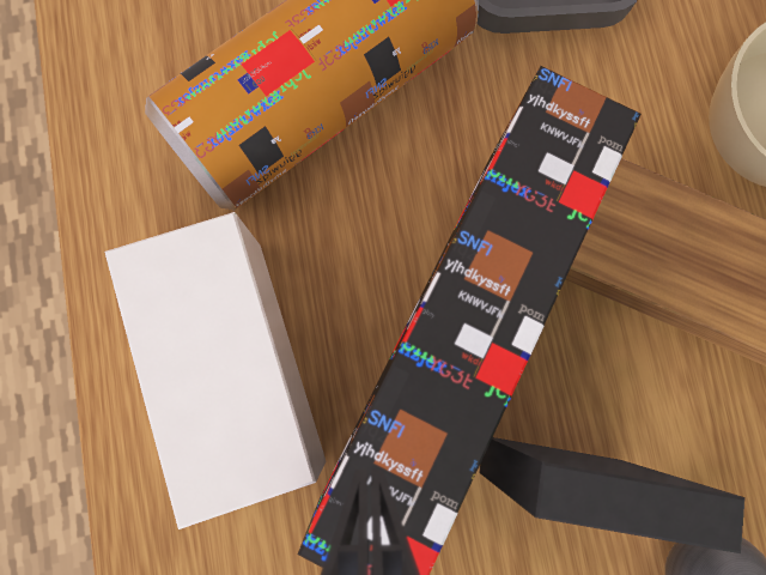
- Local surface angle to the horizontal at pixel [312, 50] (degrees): 15
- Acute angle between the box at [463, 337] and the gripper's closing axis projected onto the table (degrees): 62
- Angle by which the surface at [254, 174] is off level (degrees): 71
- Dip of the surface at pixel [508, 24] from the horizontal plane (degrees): 90
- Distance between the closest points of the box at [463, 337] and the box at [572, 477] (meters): 0.015
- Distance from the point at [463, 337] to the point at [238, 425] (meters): 0.081
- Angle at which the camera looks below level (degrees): 81
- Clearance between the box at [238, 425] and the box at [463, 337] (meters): 0.004
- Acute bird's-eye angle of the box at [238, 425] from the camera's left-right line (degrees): 72
